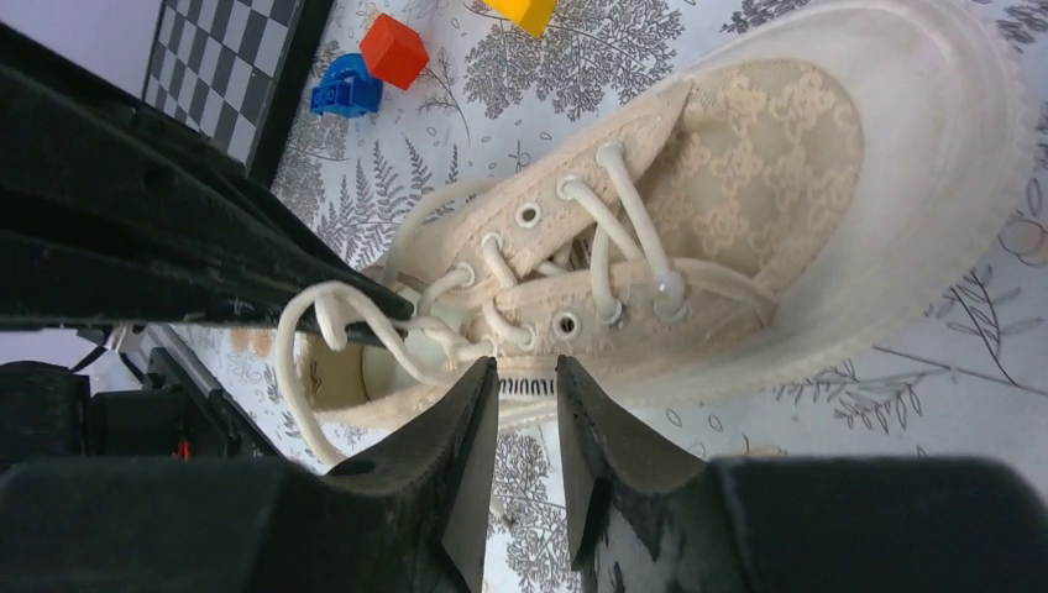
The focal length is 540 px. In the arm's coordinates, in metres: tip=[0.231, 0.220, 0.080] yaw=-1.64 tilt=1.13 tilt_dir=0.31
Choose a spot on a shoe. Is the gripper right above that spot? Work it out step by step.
Shoe: pixel (733, 234)
Spot straight below the gripper: (649, 366)
Offset right in the image ≈ 0.046 m
Offset up in the image ≈ 0.038 m
Image right, in the arm's axes = (cos(yaw), sin(yaw)) = (cos(-1.64), sin(-1.64)) = (-0.069, -0.998)
Image up, in the arm's axes = (-sin(yaw), cos(yaw)) = (0.998, -0.069)
Move = offset right * image right + offset up * image up = 0.046 * (-0.069, -0.998) + 0.038 * (0.998, -0.069) = (0.035, -0.049) m
Goal = tip + move = (0.231, 0.220) + (0.035, -0.049) = (0.266, 0.171) m
Distance to move = sqrt(0.035^2 + (-0.049)^2) = 0.060 m
Lined up (within 0.02 m)? 0.060 >= 0.02, so no
